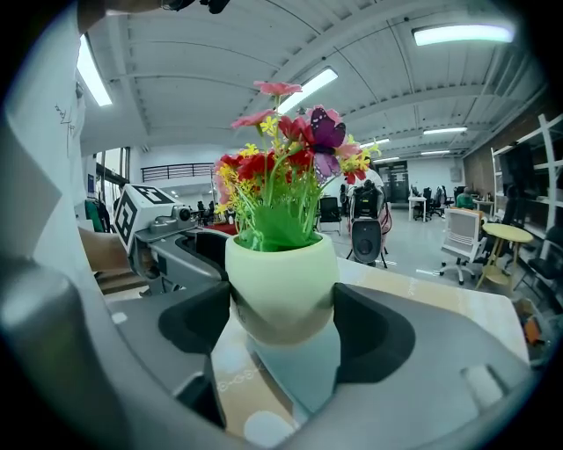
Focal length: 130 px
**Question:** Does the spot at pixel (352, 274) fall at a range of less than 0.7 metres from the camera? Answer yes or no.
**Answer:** Yes.

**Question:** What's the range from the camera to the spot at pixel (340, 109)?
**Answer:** About 2.29 metres.

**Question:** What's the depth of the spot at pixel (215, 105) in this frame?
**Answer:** About 1.86 metres.

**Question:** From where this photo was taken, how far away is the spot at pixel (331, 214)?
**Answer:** About 3.39 metres.

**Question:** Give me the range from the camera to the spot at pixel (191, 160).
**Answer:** About 6.36 metres.

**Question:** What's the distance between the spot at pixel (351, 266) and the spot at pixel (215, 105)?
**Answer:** About 3.14 metres.

